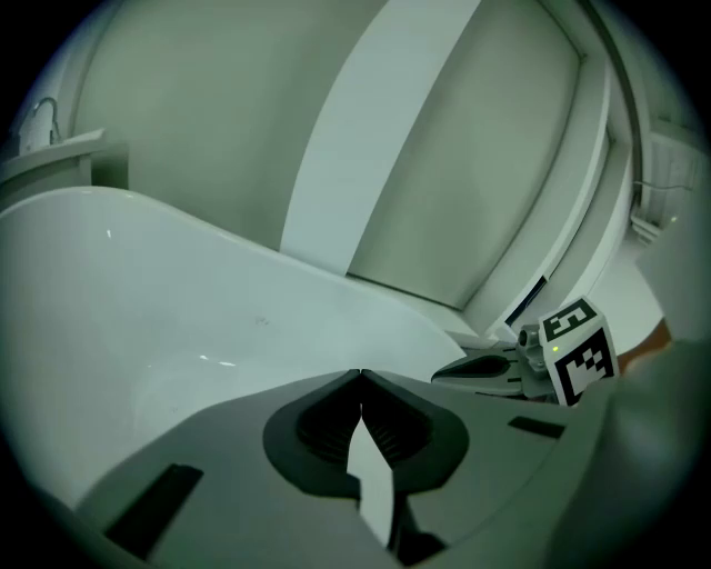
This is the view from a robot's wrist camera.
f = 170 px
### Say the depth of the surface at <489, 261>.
Its depth is about 76.2 centimetres.

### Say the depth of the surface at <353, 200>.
Its depth is about 40.4 centimetres.

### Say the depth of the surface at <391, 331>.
Its depth is about 58.2 centimetres.

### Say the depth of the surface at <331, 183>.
Its depth is about 37.3 centimetres.

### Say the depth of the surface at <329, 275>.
Its depth is about 48.5 centimetres.

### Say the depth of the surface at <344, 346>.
Its depth is about 60.0 centimetres.

